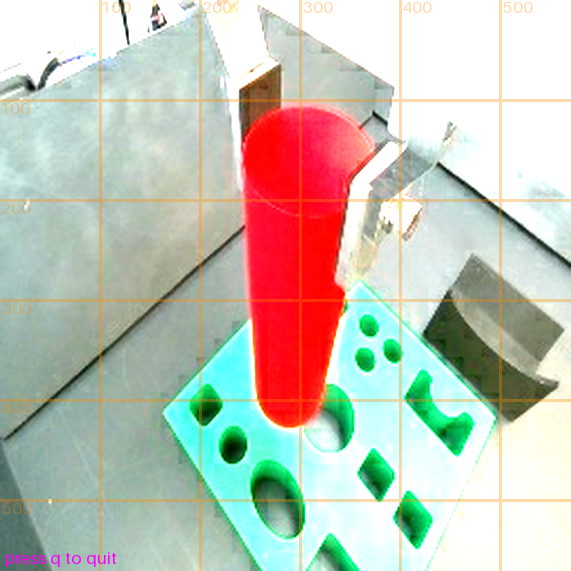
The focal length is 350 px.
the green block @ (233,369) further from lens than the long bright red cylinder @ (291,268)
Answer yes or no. Yes.
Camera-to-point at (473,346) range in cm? 37.8 cm.
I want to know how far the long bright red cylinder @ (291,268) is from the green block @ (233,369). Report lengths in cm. 22.1 cm.
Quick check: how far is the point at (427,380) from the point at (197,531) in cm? 25.3 cm.
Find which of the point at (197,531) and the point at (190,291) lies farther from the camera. The point at (190,291).
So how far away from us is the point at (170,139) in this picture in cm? 42.3 cm.
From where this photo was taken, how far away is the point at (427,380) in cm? 35.9 cm.
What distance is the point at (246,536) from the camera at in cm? 28.1 cm.
